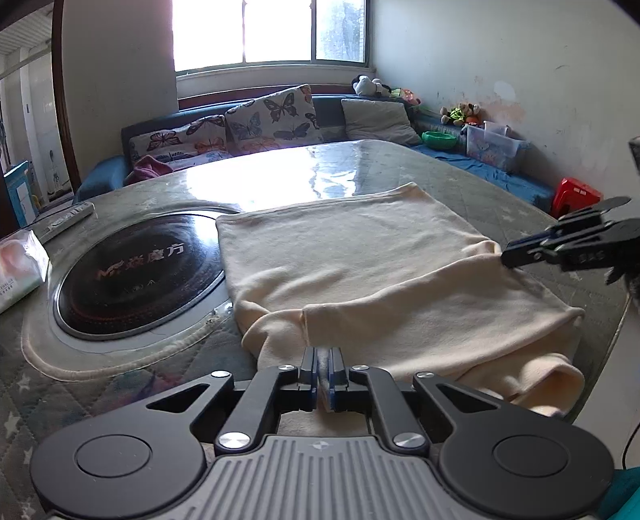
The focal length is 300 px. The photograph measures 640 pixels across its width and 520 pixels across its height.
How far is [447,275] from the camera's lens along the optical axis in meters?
0.227

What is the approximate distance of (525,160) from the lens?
1.747 meters

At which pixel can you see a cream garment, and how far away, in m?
(360, 248), 0.294 m

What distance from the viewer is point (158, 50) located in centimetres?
136.5

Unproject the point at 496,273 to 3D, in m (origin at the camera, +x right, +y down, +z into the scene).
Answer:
(0.159, 0.009, 0.236)

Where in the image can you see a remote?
[66,216]

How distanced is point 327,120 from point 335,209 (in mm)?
1965

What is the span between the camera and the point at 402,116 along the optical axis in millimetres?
2210

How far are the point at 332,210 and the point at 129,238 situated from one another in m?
0.272

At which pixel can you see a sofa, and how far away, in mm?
(332, 113), 2062 mm

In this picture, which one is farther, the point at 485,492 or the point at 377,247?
the point at 377,247

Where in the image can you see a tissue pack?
(18, 264)

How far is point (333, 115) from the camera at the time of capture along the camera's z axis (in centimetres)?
206.8

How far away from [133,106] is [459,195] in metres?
1.968

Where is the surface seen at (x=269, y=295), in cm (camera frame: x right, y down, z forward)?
(-4.0, 2.8, 23.5)

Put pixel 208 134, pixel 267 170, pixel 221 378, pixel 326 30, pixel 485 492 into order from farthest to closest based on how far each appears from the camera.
pixel 326 30, pixel 208 134, pixel 267 170, pixel 221 378, pixel 485 492

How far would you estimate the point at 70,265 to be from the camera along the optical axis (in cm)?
28.9

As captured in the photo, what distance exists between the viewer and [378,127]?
213.4cm

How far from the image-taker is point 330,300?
0.232 metres

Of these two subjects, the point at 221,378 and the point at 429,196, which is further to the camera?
the point at 429,196

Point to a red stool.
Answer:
(578,196)

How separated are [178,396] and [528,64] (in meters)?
2.485

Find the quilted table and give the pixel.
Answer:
(401, 159)
